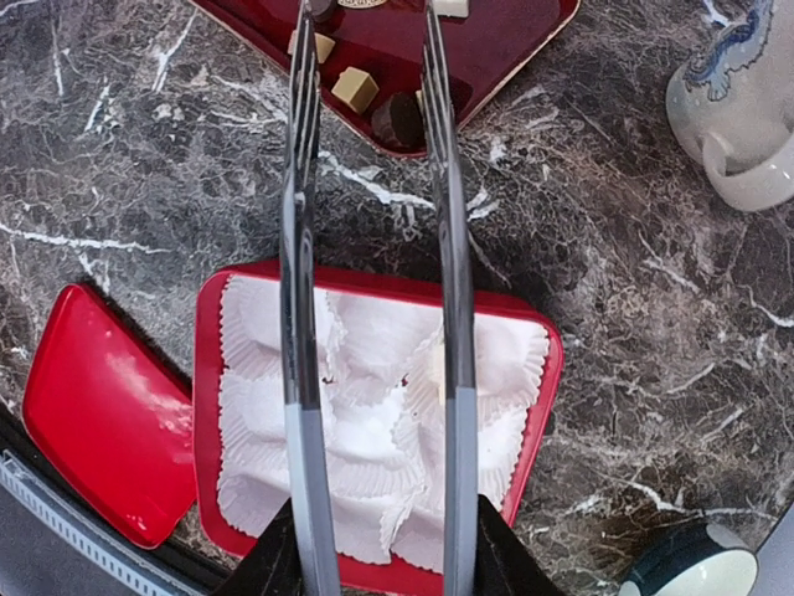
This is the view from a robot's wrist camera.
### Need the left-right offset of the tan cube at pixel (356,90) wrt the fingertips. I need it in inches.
Left by 0.6 in

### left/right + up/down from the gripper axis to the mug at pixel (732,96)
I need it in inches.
Right by 6.4 in, then up by 4.5 in

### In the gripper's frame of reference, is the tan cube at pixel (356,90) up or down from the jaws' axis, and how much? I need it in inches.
Up by 3.9 in

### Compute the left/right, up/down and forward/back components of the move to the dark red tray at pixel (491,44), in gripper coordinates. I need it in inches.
Right by 2.5 in, then up by 5.1 in, then forward by 7.8 in

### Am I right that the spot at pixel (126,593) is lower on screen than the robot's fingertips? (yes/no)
Yes

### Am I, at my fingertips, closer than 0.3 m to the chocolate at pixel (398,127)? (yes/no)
Yes

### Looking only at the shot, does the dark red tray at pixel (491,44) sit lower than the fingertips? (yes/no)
No

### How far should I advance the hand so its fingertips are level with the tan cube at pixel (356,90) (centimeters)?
17.4 cm

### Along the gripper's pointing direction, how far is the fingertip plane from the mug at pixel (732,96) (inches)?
4.1 in

